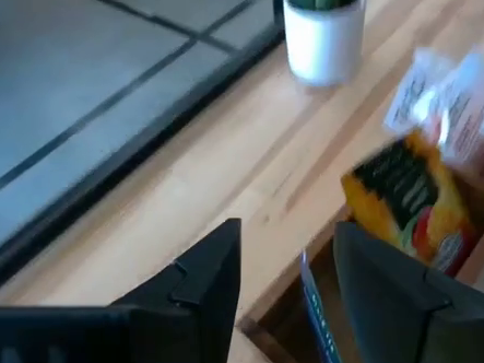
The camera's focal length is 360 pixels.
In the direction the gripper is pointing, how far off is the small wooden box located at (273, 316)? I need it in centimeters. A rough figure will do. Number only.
7
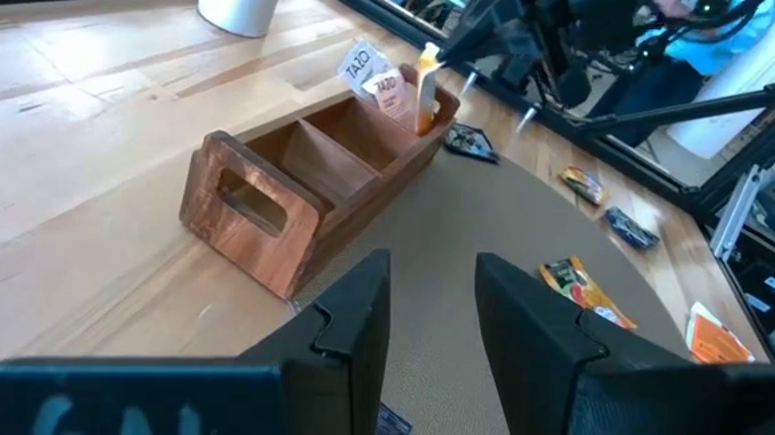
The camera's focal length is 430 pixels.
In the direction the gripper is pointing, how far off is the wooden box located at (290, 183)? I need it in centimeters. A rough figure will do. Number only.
10
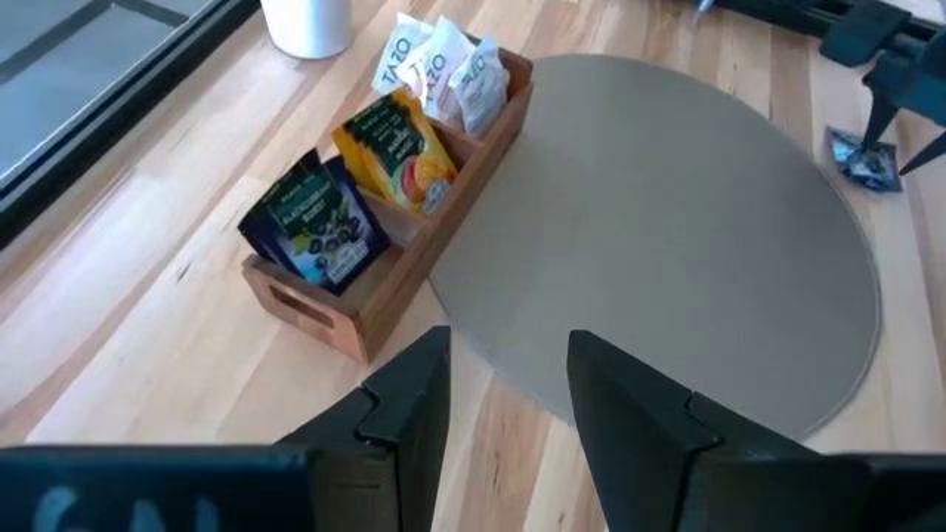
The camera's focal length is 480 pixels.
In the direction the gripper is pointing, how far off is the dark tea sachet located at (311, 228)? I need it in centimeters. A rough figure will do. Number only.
15
